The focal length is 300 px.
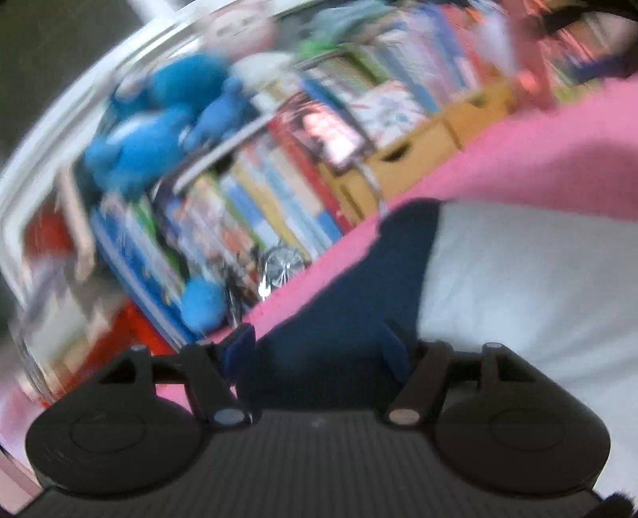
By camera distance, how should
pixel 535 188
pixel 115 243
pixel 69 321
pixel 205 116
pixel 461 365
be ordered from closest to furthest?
pixel 461 365
pixel 535 188
pixel 69 321
pixel 115 243
pixel 205 116

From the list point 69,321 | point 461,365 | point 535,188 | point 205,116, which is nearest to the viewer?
point 461,365

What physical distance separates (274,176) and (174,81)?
0.774 ft

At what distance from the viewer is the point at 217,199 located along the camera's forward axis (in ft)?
1.45

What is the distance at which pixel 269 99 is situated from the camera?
0.46m

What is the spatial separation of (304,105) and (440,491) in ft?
1.71

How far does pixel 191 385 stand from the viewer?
0.07 m

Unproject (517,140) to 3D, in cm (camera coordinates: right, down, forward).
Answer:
(31.7, -18.9, 37.0)

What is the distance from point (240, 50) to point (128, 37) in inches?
11.58

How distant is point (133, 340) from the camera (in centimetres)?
38.2

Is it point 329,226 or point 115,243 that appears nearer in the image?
point 115,243

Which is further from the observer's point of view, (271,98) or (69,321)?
(271,98)

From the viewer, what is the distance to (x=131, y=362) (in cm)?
7.4

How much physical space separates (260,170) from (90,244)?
29.6 centimetres

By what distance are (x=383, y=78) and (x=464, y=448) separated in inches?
23.39

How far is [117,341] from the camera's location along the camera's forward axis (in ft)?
1.22

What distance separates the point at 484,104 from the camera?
0.47m

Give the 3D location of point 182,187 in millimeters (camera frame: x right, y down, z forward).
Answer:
(-208, -110, 416)

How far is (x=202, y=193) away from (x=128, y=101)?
0.21 metres

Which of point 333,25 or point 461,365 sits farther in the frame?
point 333,25

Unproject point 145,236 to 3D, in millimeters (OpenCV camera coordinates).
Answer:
(-258, -33, 392)

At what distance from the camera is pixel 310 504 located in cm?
3.8

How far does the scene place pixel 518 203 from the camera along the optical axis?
0.25 metres
